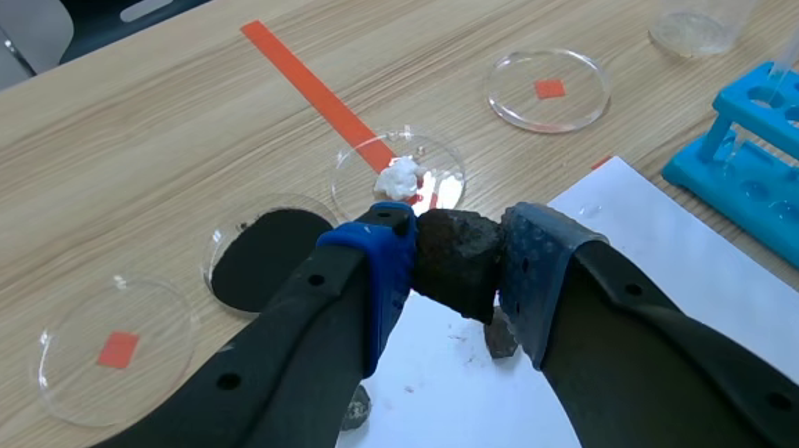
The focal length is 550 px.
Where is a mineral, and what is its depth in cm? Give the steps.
Pixel: (454, 271)
Opposite edges: (454, 310), (462, 212)
Size in the image = √((462 − 454)² + (310 − 212)²) = 98 px
Physical size ≈ 2.7 cm
Distance = focal length × physical size ÷ size in the image = 550 × 2.7 ÷ 98 = 15.2 cm
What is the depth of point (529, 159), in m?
0.37
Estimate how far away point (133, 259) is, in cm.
34.8
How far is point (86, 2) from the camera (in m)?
0.96
